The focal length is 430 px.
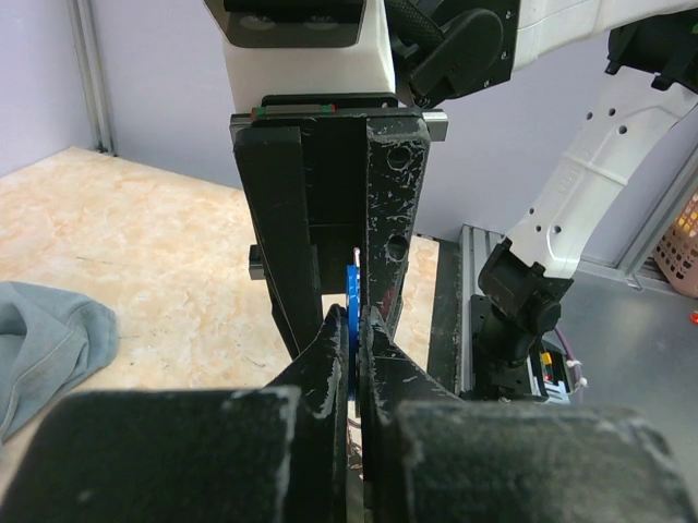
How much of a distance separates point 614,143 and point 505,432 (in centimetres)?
41.4

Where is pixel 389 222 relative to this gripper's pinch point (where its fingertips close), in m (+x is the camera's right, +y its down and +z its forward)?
(0.011, -0.033, 0.001)

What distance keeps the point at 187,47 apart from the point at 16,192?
0.36 metres

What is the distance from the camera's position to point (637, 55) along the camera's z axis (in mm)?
347

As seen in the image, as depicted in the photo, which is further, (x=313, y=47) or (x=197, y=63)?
(x=197, y=63)

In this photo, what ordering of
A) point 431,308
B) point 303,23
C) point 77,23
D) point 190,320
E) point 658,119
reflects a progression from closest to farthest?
point 303,23
point 658,119
point 190,320
point 431,308
point 77,23

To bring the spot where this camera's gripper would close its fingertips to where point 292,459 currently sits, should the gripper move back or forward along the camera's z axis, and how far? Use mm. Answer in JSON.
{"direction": "back", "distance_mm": 110}

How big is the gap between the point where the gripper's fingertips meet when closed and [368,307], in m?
0.005

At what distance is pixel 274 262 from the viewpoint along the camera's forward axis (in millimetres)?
152

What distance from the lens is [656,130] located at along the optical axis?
0.35 metres

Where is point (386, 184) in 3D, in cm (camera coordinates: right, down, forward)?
(1.1, -2.6, 14.3)

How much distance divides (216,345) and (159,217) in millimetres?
284

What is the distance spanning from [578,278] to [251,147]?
0.72 m

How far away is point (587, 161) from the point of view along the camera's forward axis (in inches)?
15.12

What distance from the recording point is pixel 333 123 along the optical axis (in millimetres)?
139

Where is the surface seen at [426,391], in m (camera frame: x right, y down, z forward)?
(0.014, 0.024, 0.080)

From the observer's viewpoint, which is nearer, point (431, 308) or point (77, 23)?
point (431, 308)

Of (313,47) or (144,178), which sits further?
(144,178)

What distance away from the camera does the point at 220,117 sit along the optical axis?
77.7cm

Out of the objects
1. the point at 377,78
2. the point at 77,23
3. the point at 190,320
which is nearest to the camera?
the point at 377,78

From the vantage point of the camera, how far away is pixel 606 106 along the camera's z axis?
370mm

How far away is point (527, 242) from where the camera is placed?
434 millimetres

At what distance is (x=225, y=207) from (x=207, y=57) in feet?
0.86

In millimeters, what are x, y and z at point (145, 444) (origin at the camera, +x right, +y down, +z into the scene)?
(-16, 14, 33)

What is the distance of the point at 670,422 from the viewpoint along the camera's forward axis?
494mm

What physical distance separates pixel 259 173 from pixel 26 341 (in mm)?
351

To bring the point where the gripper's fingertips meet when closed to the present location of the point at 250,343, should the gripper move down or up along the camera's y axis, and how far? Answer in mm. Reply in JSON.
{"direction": "down", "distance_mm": 74}
